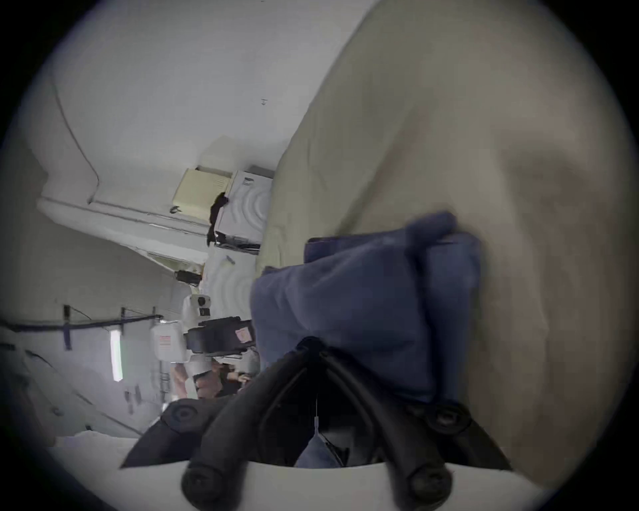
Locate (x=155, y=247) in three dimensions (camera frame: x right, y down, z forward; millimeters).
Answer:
(-2081, -112, 1813)

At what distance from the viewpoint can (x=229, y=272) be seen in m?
1.126

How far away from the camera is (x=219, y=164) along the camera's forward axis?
1415 mm

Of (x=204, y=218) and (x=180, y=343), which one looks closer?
(x=180, y=343)

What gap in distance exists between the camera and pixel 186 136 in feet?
3.489

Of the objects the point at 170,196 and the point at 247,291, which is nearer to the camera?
the point at 247,291

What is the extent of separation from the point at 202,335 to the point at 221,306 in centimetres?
98.3

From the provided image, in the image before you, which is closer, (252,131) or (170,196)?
(252,131)

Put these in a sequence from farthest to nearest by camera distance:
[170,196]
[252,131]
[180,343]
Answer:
[170,196] → [252,131] → [180,343]

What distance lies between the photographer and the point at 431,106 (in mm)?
85

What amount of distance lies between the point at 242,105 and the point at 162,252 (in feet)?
7.256

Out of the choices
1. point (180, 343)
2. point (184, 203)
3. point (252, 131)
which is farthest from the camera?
point (184, 203)

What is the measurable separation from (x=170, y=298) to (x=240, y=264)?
487.4cm

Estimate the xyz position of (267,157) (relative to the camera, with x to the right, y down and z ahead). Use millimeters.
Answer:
(-425, -792, 1361)

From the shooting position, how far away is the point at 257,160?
1.395 metres

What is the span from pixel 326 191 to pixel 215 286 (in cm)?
110.6

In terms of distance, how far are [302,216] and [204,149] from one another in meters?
1.547

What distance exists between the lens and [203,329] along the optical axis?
0.687ft

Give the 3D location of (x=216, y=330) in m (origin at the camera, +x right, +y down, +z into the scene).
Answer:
(-0.136, 0.099, 0.213)

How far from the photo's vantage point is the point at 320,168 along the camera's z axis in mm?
272

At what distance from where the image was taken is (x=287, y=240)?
38.5 centimetres

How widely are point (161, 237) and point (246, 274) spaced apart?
57.73 inches

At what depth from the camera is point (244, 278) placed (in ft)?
3.804
